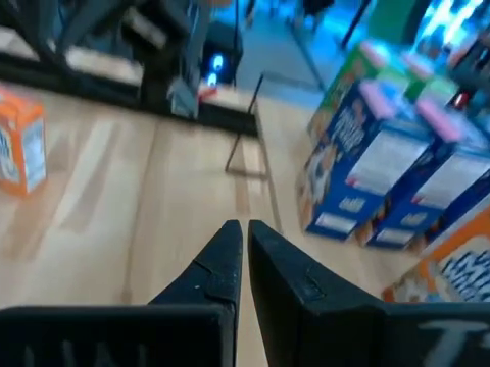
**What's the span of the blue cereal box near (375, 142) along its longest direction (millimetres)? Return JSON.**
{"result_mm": 131}

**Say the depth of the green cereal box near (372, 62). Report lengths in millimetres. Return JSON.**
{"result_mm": 332}

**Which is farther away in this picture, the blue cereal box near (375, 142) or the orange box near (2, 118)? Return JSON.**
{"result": "orange box"}

